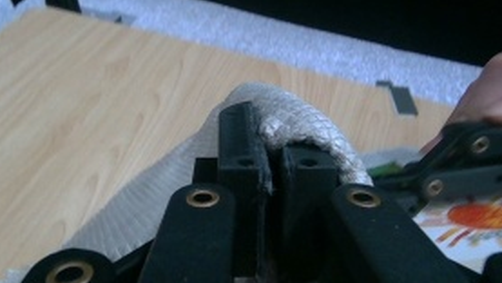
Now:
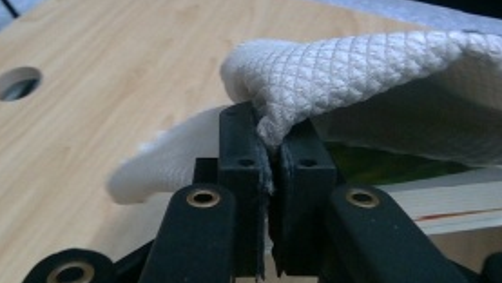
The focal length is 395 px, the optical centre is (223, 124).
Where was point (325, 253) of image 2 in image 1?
on the gripper
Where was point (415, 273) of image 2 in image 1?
on the gripper
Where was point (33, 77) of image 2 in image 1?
out of view
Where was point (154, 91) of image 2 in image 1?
[80, 149]
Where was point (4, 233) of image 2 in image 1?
out of view
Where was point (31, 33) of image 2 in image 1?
out of view
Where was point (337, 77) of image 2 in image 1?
hidden
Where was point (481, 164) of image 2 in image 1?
hidden
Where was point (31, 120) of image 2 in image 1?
out of view
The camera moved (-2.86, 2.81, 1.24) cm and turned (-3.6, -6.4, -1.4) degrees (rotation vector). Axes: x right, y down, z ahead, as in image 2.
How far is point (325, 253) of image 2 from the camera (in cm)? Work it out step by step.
Match in image 1: it moves with the camera, so can't triangulate
Depth ≈ 7.8 cm
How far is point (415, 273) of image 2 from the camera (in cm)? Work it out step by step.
Match in image 1: it moves with the camera, so can't triangulate
Depth ≈ 5.4 cm
